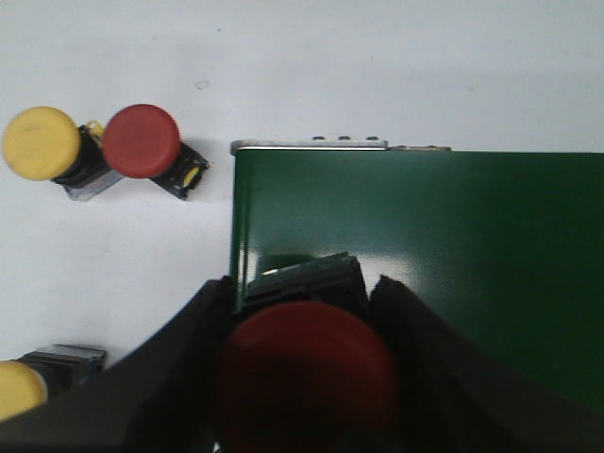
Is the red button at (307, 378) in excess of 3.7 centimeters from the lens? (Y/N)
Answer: Y
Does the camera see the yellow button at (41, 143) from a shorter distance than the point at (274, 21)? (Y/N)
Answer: Y
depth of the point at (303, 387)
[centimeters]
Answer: 9.2 centimeters
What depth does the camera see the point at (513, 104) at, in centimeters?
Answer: 31.3 centimeters
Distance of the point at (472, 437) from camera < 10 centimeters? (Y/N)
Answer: Y
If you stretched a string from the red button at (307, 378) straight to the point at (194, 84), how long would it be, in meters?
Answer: 0.260 meters
